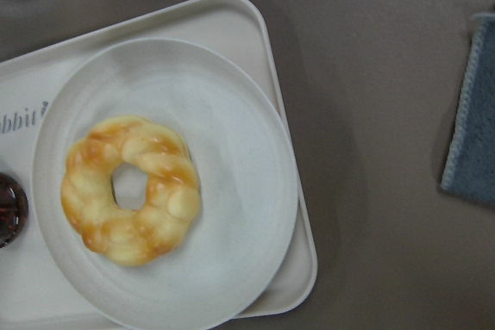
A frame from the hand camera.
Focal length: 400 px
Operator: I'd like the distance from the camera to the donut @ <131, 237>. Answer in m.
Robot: 0.277 meters.
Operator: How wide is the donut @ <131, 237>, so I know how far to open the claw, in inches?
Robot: 4.0 inches.
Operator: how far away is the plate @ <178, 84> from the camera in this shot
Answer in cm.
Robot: 29.6 centimeters.
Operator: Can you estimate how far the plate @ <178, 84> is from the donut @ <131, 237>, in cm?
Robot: 11.3 centimeters.
